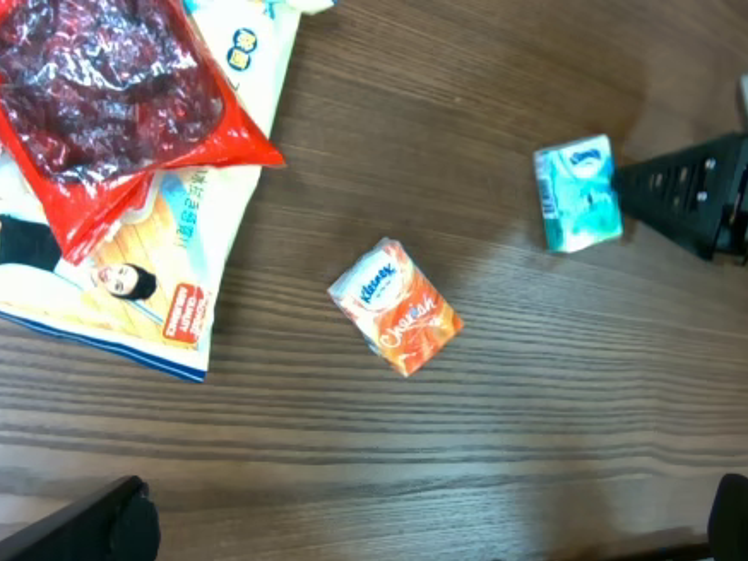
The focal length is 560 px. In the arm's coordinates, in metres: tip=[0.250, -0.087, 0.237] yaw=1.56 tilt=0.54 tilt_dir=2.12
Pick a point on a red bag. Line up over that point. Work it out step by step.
Red bag: pixel (88, 76)
Spot straight below the gripper: (227, 296)
Offset right in the image ≈ -0.056 m
Offset up in the image ≈ 0.101 m
Image right, in the arm's axes = (cos(yaw), sin(yaw)) = (cos(1.56), sin(1.56)) = (0.011, 1.000)
Image up, in the arm's axes = (-sin(yaw), cos(yaw)) = (-1.000, 0.011)
Move = offset right × image right + offset up × image up = -0.056 × (0.011, 1.000) + 0.101 × (-1.000, 0.011) = (-0.102, -0.055) m
Target = tip + move = (0.250, -0.087) + (-0.102, -0.055) = (0.148, -0.142) m
Distance to move = √((-0.102)² + (-0.055)²) = 0.116 m
Lined up before the move (within 0.02 m)? 0.116 ≥ 0.02, so no
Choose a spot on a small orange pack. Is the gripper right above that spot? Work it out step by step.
Small orange pack: pixel (385, 296)
Spot straight below the gripper: (227, 296)
Offset right in the image ≈ 0.085 m
Offset up in the image ≈ -0.002 m
Image right, in the arm's axes = (cos(yaw), sin(yaw)) = (cos(1.56), sin(1.56)) = (0.011, 1.000)
Image up, in the arm's axes = (-sin(yaw), cos(yaw)) = (-1.000, 0.011)
Move = offset right × image right + offset up × image up = 0.085 × (0.011, 1.000) + (-0.002) × (-1.000, 0.011) = (0.003, 0.085) m
Target = tip + move = (0.250, -0.087) + (0.003, 0.085) = (0.253, -0.002) m
Distance to move = √(0.003² + 0.085²) = 0.085 m
Lined up (within 0.02 m)? 0.085 ≥ 0.02, so no
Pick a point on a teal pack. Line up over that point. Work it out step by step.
Teal pack: pixel (575, 165)
Spot straight below the gripper: (227, 296)
Offset right in the image ≈ 0.227 m
Offset up in the image ≈ 0.080 m
Image right, in the arm's axes = (cos(yaw), sin(yaw)) = (cos(1.56), sin(1.56)) = (0.011, 1.000)
Image up, in the arm's axes = (-sin(yaw), cos(yaw)) = (-1.000, 0.011)
Move = offset right × image right + offset up × image up = 0.227 × (0.011, 1.000) + 0.080 × (-1.000, 0.011) = (-0.078, 0.228) m
Target = tip + move = (0.250, -0.087) + (-0.078, 0.228) = (0.172, 0.141) m
Distance to move = √((-0.078)² + 0.228²) = 0.241 m
Lined up before the move (within 0.02 m)? 0.241 ≥ 0.02, so no
